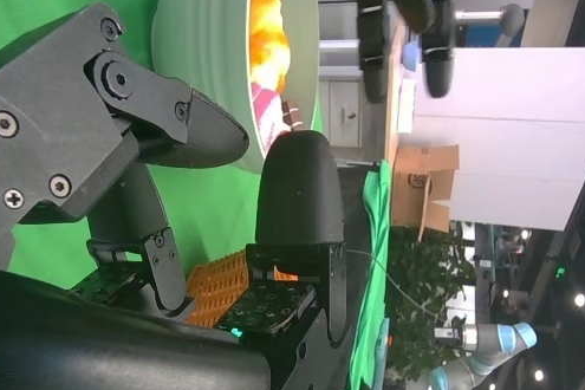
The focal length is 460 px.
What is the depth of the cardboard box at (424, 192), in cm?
268.9
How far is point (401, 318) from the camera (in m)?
5.005
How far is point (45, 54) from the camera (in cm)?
9.4
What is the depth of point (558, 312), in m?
5.760
